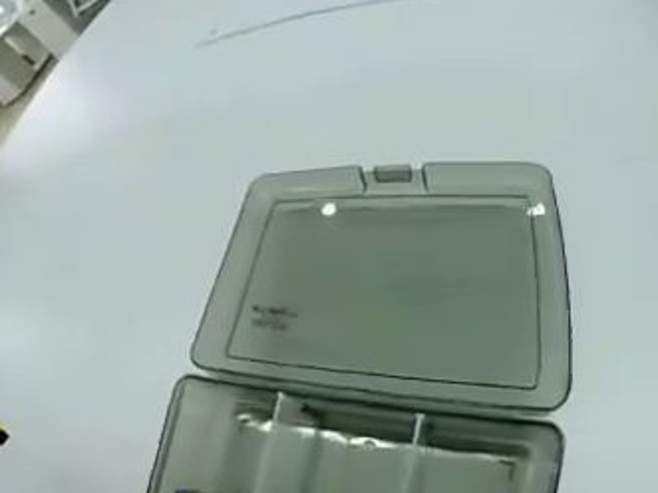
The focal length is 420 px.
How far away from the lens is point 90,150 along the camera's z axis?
1.348 feet

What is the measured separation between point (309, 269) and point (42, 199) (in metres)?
0.379

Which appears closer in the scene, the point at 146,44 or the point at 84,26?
the point at 146,44

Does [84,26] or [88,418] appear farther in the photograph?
[84,26]

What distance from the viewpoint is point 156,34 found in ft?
1.729

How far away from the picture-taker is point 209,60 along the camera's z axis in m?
0.408

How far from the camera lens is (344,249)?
0.671 feet

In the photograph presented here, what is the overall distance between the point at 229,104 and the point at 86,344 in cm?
23.2

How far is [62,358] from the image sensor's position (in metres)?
0.265

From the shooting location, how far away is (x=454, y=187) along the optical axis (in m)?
0.201

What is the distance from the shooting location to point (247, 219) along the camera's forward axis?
8.91 inches

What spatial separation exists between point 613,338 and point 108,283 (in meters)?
0.327

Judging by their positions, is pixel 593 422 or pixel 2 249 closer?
pixel 593 422

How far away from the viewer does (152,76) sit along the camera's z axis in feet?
1.465

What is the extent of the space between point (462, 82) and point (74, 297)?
0.339 meters

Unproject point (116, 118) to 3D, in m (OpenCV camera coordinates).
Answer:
(-0.234, -0.157, 0.425)

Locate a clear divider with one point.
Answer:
[273, 442]

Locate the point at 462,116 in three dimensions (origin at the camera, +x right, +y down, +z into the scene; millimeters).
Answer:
(88, -86, 258)

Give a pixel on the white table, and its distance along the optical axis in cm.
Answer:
(112, 173), 36.4 cm
